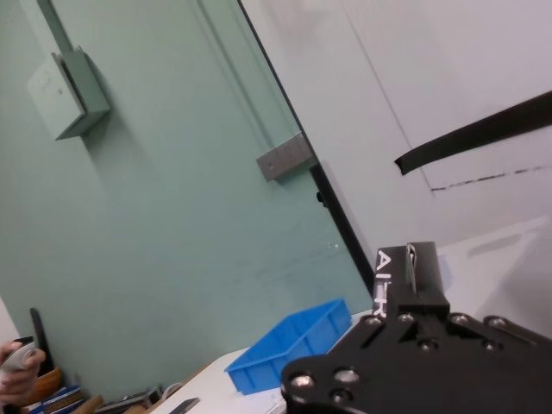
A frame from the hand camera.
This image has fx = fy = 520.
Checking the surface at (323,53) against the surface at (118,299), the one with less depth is the surface at (323,53).
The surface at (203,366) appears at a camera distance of 2.17m.
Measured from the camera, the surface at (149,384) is 2.42m away.
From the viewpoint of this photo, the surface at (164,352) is 2.29m away.
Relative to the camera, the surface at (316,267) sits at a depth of 1.72m.
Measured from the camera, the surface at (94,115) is 1.97m away.
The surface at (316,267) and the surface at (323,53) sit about 0.81m from each other.
